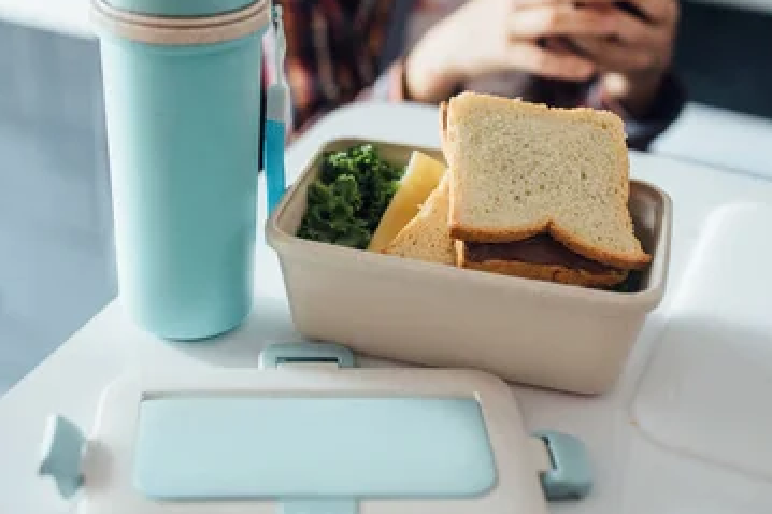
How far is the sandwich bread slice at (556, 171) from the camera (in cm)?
66.0
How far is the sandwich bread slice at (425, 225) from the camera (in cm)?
64.3
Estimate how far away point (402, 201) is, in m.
0.682
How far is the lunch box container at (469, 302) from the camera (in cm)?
62.9
